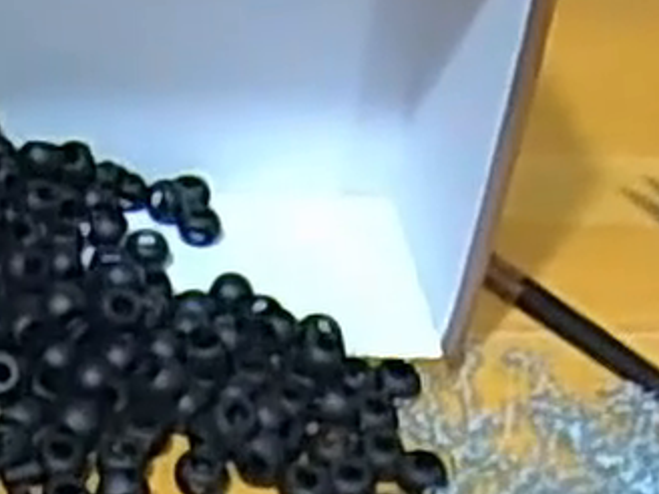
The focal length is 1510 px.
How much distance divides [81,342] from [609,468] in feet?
0.617

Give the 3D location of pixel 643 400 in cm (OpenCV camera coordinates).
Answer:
(11.3, 5.5, 58.3)

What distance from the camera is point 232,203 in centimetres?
64.4

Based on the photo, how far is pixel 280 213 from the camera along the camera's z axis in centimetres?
64.6

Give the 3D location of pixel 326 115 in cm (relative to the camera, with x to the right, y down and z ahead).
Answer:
(-0.2, -5.5, 63.5)

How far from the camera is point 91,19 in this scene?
59.9 centimetres

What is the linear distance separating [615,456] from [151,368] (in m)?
0.164

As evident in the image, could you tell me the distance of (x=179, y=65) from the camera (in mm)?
618

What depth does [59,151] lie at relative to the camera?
610mm

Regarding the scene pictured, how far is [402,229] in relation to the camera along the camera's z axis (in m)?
0.647

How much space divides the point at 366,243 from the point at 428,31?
9.5cm

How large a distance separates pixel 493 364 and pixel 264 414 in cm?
10.4

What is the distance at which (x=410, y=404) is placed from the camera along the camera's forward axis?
0.563 meters

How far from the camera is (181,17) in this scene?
23.94 inches

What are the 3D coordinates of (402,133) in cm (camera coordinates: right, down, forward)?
(2.9, -4.7, 63.6)

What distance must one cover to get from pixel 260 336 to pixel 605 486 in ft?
0.421

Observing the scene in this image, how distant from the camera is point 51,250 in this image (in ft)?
1.898
